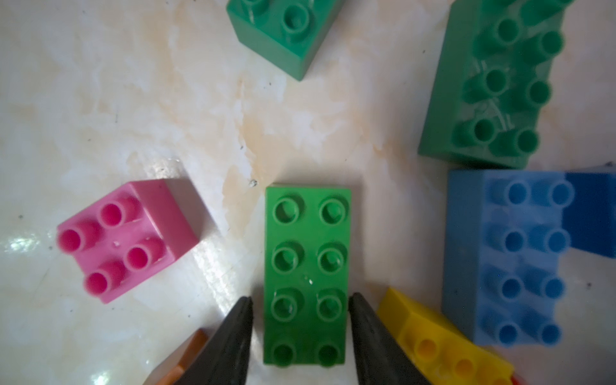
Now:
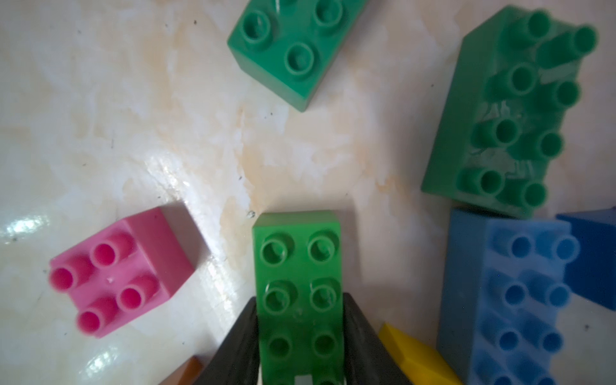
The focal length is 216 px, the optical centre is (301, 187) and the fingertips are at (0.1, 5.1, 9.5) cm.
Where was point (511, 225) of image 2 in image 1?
[507, 174]
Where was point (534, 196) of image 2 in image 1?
[526, 142]
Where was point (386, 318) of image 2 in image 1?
[390, 282]
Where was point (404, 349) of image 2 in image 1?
[408, 305]
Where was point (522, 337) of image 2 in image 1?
[524, 286]
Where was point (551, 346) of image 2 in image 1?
[554, 292]
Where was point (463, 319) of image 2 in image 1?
[465, 275]
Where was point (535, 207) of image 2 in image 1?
[529, 153]
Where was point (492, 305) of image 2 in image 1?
[493, 255]
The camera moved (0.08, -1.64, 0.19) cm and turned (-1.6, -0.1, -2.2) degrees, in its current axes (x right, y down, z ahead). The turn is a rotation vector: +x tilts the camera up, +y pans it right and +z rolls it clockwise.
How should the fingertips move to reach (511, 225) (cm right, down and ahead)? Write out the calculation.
In image 1: (507, 174)
Lens distortion: small
With the camera's turn undone = (507, 174) rotated by (1.6, 0.1, 2.2) degrees = (509, 176)
Shift in y = 176 − 225 = -49 px
Pixels from centre = 176 − 187 = -11 px
Depth = (focal length × move down − pixels from centre × move ahead) ÷ shift = (216 × (-1.64) − (-11) × 0.19) ÷ (-49) = (-354.24 − (-2.09)) ÷ (-49) = -352.15 ÷ (-49) = 7.2 cm
Right of the camera = (x − centre x) × depth ÷ focal length = (511 − 301) × 7.2 ÷ 216 = 7.0 cm
Down from the camera = (y − centre y) × depth ÷ focal length = (225 − 187) × 7.2 ÷ 216 = 1.3 cm
From the fingertips = (right, down, depth) − fingertips = (7.0, 1.3, 7.2) − (0.1, 5.1, 9.5) = (6.9, -3.8, -2.3) cm
Between the fingers? no
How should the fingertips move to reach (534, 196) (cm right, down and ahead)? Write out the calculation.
In image 1: (526, 142)
Lens distortion: small
With the camera's turn undone = (526, 142) rotated by (1.6, 0.1, 2.2) degrees = (530, 144)
Shift in y = 144 − 196 = -52 px
Pixels from centre = 144 − 187 = -43 px
Depth = (focal length × move down − pixels from centre × move ahead) ÷ shift = (216 × (-1.64) − (-43) × 0.19) ÷ (-52) = (-354.24 − (-8.17)) ÷ (-52) = -346.07 ÷ (-52) = 6.7 cm
Right of the camera = (x − centre x) × depth ÷ focal length = (534 − 301) × 6.7 ÷ 216 = 7.2 cm
Down from the camera = (y − centre y) × depth ÷ focal length = (196 − 187) × 6.7 ÷ 216 = 0.3 cm
From the fingertips = (right, down, depth) − fingertips = (7.2, 0.3, 6.7) − (0.1, 5.1, 9.5) = (7.1, -4.8, -2.8) cm
Between the fingers? no
